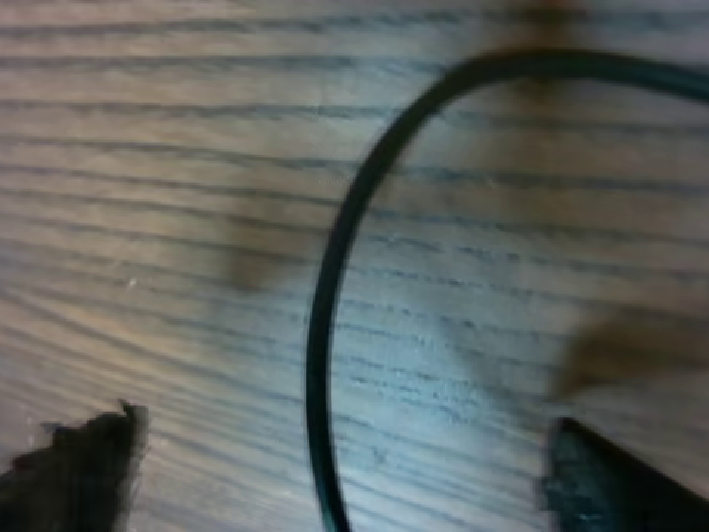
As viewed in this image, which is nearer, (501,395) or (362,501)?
(501,395)

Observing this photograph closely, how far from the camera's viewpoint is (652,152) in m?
0.08

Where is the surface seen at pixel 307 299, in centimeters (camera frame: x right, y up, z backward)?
(-1.1, -0.8, -11.3)

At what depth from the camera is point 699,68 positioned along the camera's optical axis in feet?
0.25

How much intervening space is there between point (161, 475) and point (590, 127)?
0.522 ft

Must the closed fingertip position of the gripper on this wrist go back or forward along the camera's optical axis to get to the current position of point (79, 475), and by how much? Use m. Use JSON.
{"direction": "back", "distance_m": 0.022}

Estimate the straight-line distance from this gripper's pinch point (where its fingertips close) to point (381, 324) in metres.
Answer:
0.03

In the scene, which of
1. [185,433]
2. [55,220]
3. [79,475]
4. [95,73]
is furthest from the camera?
[185,433]

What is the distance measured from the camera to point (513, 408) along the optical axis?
0.368ft

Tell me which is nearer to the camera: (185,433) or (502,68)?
(502,68)

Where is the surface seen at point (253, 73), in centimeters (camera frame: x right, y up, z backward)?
(-2.0, 3.8, -9.3)

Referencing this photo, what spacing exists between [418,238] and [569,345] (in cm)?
3.9

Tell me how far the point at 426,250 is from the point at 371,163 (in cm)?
2.1

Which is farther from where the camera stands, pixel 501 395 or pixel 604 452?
pixel 501 395

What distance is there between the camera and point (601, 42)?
3.05 inches

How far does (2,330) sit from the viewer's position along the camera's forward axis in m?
0.15

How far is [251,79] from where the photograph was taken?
0.308 ft

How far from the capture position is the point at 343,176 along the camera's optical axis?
0.321 ft

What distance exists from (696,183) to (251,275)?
0.09 metres

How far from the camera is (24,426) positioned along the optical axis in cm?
16.6

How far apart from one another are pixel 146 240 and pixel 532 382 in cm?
9.7

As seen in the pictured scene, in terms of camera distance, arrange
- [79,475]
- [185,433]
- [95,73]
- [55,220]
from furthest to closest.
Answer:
[185,433] → [55,220] → [95,73] → [79,475]

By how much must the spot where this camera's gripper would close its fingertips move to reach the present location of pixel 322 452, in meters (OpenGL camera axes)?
(-0.007, -0.018, -0.039)

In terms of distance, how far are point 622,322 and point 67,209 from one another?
131 mm

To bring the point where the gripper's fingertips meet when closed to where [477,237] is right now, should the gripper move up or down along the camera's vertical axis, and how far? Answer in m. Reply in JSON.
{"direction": "up", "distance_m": 0.040}

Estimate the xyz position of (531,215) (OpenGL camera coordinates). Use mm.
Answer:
(34, 10, -92)

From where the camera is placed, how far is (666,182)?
0.276ft
